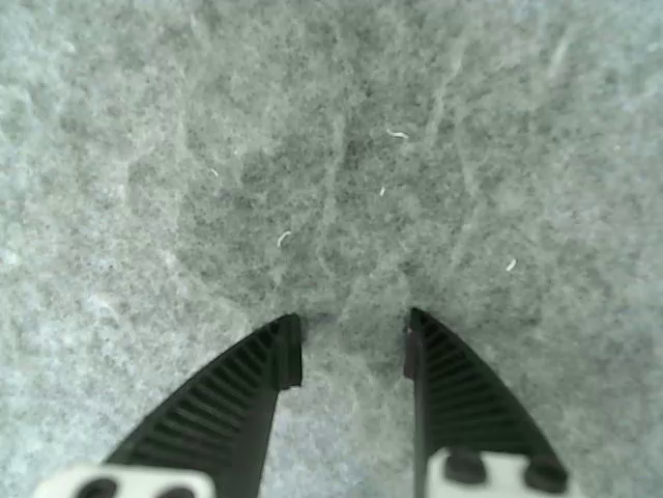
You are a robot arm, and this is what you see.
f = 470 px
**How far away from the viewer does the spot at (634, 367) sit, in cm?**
Looks like 12.1 centimetres.

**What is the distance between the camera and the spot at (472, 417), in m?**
Roughly 0.086 metres from the viewpoint.

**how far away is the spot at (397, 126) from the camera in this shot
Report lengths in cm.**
The camera is 10.5 centimetres from the spot at (397, 126).

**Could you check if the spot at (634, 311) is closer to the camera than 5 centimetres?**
No

